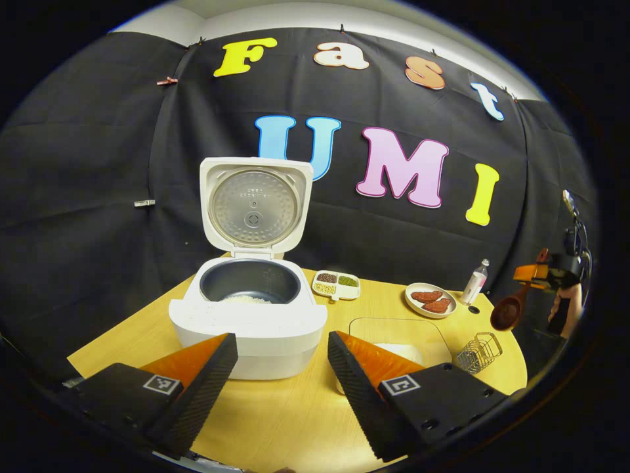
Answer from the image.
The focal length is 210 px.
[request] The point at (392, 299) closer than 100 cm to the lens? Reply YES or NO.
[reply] YES
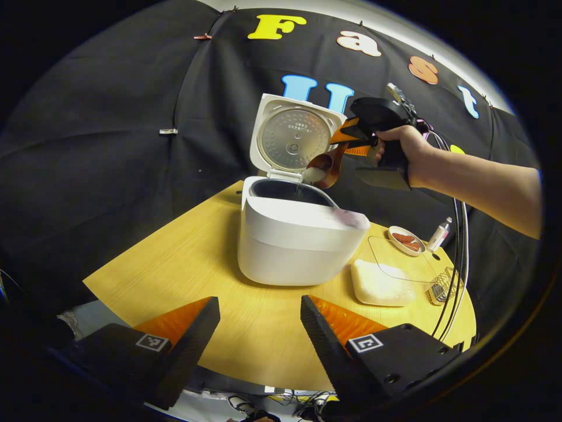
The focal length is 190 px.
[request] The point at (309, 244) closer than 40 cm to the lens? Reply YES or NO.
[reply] YES
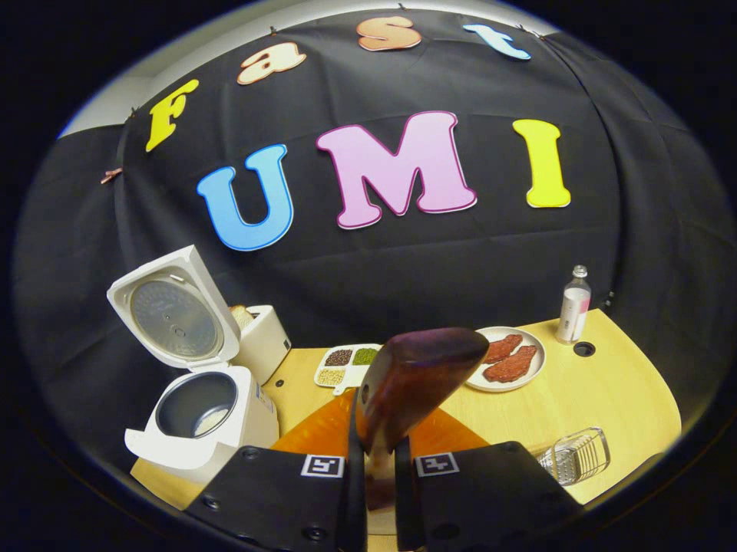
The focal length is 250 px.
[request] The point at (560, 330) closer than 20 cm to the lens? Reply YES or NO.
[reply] NO
